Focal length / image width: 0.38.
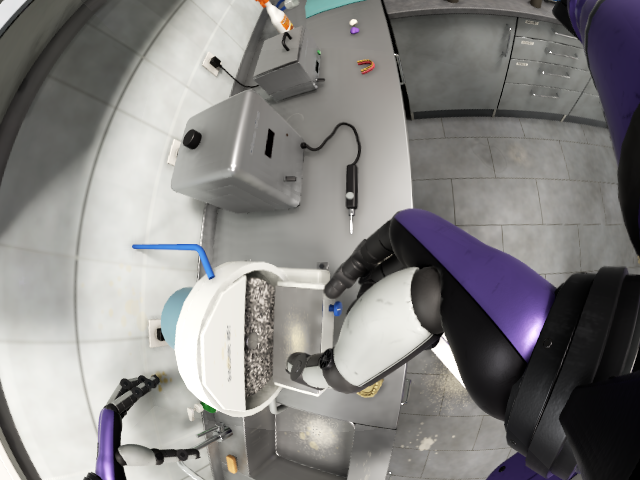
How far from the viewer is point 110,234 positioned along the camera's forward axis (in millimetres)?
455

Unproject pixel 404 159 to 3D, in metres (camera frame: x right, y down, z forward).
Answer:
(0.213, -0.203, 0.570)

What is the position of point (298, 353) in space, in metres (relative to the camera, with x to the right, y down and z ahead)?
(-0.022, 0.118, 0.235)

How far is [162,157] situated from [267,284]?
502 millimetres

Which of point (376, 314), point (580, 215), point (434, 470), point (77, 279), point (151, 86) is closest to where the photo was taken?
point (376, 314)

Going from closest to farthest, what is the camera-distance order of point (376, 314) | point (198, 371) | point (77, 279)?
point (376, 314), point (198, 371), point (77, 279)

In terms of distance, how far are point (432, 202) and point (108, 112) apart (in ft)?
5.125

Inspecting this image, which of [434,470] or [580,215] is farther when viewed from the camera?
[434,470]

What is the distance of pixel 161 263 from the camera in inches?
23.73

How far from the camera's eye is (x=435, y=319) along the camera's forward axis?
0.361 feet

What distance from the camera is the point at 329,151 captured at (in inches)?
26.04

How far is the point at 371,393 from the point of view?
1.606ft

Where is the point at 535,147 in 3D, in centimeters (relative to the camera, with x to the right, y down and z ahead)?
(142.5, -61.2, 109.1)

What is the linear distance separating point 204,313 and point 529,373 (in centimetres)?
35.8

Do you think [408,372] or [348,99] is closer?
[348,99]

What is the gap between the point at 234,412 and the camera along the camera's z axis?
1.112ft

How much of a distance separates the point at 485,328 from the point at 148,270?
728mm

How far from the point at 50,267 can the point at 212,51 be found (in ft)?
3.010

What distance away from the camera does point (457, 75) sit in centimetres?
95.7

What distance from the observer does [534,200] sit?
108.0cm

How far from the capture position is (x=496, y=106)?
3.604ft

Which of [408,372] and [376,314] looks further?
[408,372]

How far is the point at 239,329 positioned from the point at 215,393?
115 mm
